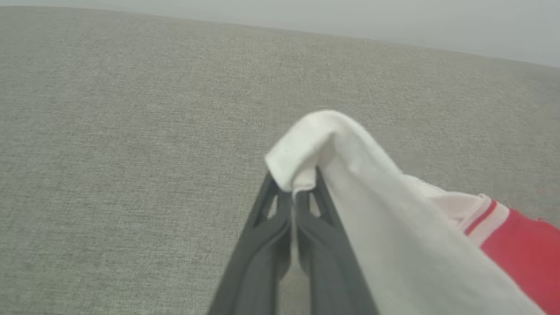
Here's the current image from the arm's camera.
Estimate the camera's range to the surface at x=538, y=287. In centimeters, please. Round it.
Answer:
19 cm
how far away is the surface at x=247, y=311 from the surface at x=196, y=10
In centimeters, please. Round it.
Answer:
61 cm
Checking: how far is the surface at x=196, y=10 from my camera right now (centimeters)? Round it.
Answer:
59 cm
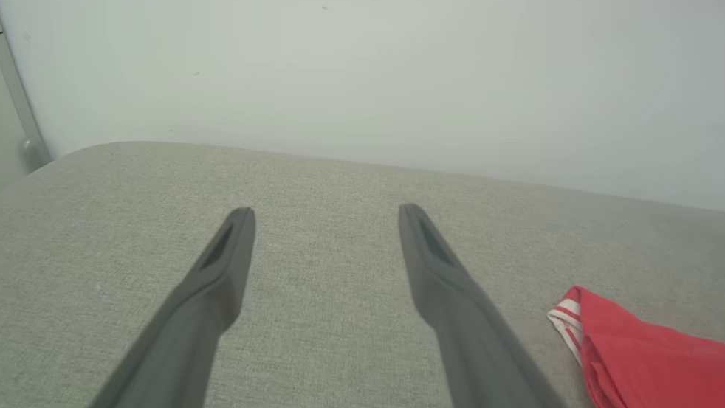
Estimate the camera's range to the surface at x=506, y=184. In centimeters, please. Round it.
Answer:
45 cm
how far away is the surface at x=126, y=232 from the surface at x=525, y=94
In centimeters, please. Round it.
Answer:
57 cm
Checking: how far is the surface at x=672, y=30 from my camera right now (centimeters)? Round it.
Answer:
52 cm
